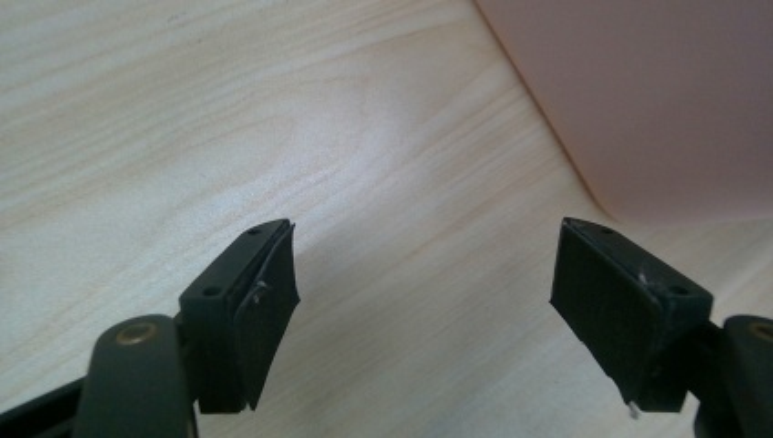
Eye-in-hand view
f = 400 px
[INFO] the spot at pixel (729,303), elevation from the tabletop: 0.000 m
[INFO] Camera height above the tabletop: 0.132 m
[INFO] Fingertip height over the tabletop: 0.023 m
